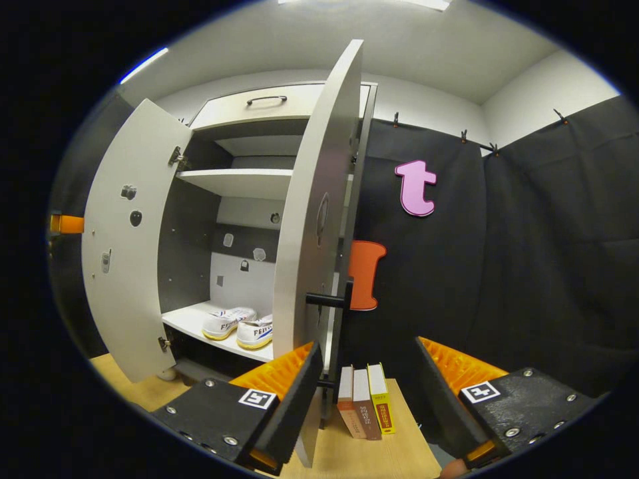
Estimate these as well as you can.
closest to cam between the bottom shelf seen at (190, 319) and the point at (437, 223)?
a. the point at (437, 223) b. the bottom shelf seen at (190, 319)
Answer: b
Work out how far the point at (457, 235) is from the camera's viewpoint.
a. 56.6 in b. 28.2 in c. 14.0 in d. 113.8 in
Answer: b
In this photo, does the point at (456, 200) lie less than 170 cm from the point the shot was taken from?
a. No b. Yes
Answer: b
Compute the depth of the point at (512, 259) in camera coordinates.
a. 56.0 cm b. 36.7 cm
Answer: a
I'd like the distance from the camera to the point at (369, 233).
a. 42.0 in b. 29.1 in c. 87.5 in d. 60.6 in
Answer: b
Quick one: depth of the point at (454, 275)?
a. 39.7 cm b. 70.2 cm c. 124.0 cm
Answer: b
